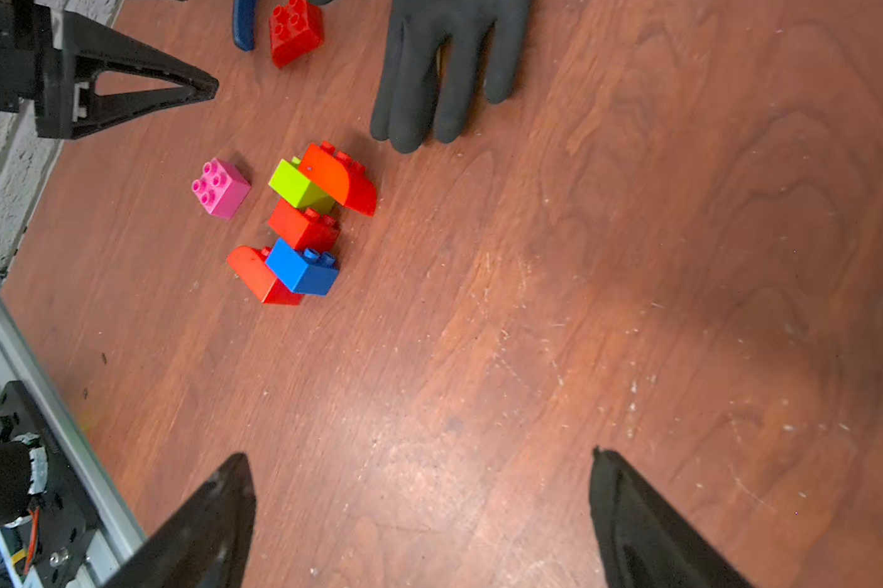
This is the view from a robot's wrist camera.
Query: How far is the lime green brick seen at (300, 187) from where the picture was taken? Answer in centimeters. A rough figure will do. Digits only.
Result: 27
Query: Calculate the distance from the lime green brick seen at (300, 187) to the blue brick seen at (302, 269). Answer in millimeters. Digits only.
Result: 49
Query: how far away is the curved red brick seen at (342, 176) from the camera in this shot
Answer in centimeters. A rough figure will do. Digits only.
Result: 26
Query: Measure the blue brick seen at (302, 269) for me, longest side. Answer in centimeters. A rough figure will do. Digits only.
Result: 4
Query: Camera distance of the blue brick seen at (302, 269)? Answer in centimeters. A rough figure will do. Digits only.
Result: 26
